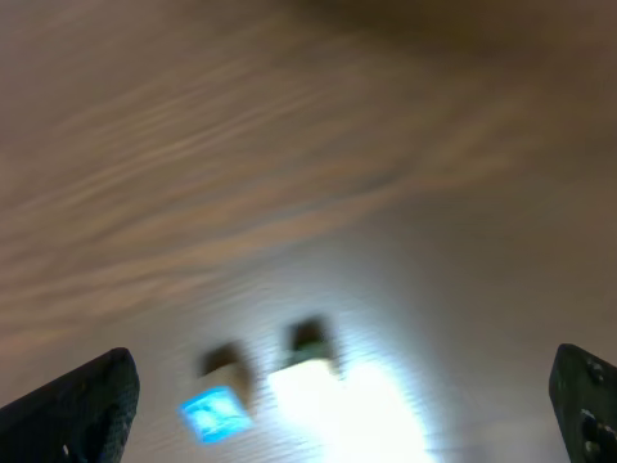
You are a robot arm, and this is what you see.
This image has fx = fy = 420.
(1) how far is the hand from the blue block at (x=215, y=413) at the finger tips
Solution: 187 mm.
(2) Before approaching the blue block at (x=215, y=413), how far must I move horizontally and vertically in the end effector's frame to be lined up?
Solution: Left by 73 mm, down by 133 mm.
